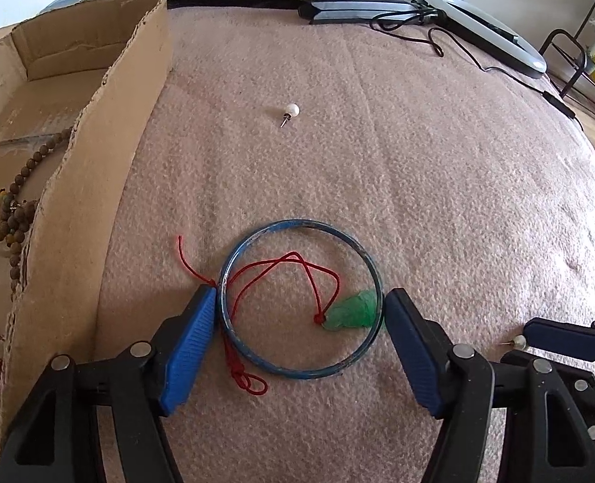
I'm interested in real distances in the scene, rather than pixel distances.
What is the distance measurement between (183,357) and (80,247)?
5.6cm

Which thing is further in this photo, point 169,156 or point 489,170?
point 489,170

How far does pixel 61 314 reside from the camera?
0.237 feet

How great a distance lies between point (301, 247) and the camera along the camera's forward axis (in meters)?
0.134

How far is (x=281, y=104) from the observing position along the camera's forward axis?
0.566 ft

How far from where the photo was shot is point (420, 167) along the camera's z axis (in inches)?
6.52

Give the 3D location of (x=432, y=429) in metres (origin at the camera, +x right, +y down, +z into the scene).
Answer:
(0.060, 0.087, 0.104)

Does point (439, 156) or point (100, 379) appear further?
point (439, 156)

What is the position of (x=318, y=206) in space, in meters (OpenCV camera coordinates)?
(0.010, -0.017, 0.145)

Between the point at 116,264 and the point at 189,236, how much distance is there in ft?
0.126

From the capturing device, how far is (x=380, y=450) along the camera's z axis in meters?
0.100

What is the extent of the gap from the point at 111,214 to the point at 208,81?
115 millimetres

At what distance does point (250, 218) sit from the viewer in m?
0.137

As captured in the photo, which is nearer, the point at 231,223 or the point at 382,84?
the point at 231,223

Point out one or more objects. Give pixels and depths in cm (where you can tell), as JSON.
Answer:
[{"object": "ring light", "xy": [481, 24]}, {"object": "blue bangle", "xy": [298, 373]}, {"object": "cardboard box", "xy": [58, 151], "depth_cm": 13.1}]

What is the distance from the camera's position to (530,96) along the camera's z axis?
10.25 inches

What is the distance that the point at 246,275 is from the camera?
125 mm

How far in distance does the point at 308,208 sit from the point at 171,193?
2.70 inches
